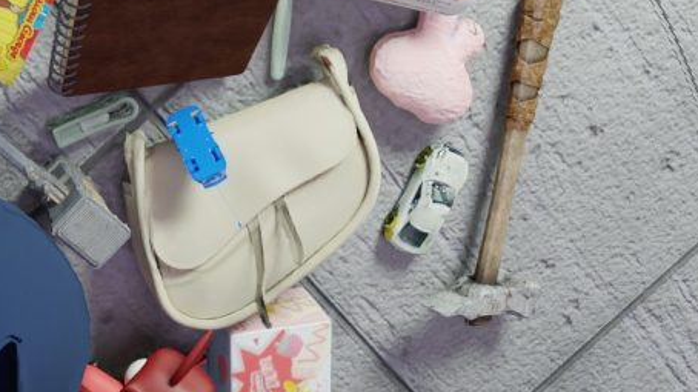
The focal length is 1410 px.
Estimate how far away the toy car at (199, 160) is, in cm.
114.6
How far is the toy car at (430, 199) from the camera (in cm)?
128.0
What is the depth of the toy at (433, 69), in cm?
122.7
